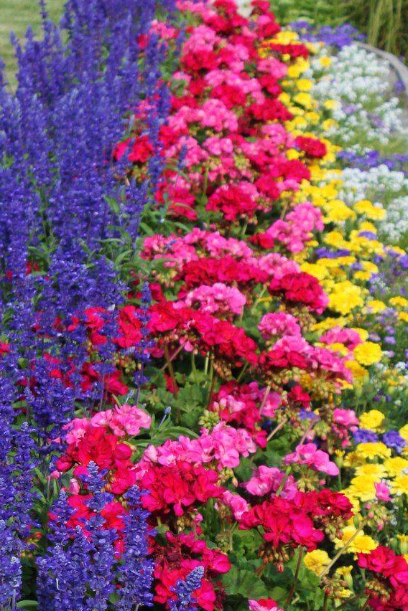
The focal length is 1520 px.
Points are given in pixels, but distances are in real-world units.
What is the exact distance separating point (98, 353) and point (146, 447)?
19.5 inches

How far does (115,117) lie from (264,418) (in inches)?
61.4

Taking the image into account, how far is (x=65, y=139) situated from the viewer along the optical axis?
4529 millimetres

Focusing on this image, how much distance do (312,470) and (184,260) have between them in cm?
103

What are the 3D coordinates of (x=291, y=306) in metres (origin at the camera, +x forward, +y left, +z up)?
(4.35, -0.25, 0.00)

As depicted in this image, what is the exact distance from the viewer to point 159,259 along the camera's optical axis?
432cm

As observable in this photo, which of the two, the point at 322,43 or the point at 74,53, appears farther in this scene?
the point at 322,43

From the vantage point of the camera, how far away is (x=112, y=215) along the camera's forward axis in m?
4.60

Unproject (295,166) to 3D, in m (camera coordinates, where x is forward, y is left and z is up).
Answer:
(5.52, -0.33, 0.50)

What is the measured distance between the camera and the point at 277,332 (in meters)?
3.95

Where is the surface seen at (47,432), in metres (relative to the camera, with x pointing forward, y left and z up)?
(3.25, 0.33, -0.27)

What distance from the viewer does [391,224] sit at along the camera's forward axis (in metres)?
5.91

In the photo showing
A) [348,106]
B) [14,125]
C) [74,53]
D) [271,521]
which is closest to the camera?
[271,521]

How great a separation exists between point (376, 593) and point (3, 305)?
3.70 feet

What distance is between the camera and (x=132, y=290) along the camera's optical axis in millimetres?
4288

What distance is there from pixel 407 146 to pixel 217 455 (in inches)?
170

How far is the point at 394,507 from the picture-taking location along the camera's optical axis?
380 cm

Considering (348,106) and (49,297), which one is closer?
(49,297)

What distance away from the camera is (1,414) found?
9.27ft

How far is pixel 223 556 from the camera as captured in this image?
2.74 m

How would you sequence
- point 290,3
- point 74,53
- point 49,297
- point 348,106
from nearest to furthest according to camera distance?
point 49,297, point 74,53, point 348,106, point 290,3

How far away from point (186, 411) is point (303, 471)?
0.44 meters

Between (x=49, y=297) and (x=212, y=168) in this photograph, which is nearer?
(x=49, y=297)
